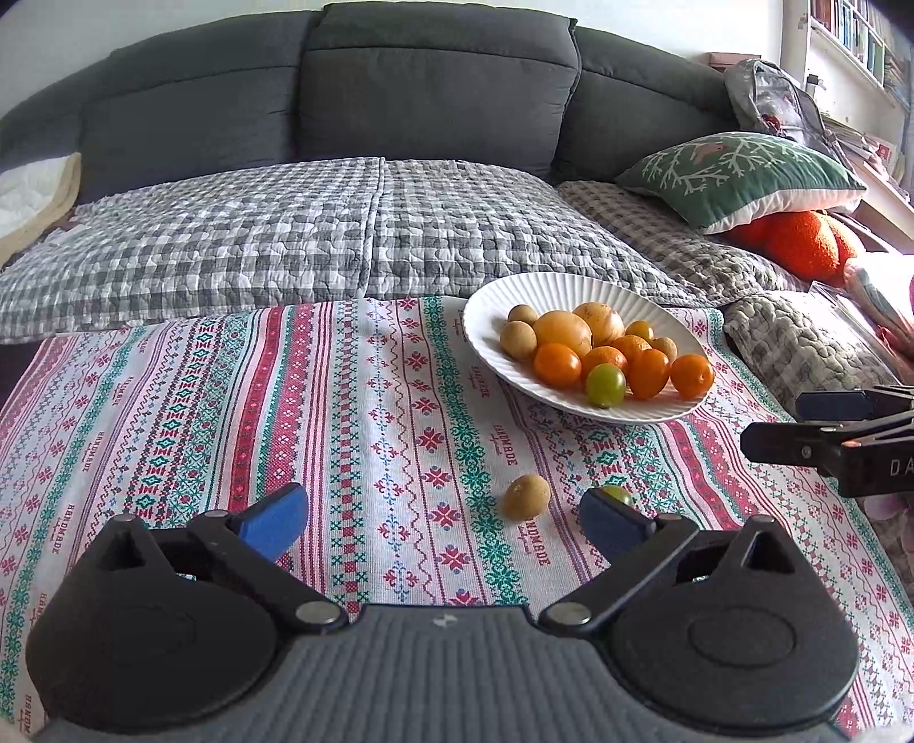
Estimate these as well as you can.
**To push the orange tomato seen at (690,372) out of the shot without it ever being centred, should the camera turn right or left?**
Left

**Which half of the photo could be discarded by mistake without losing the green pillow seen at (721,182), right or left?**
Left

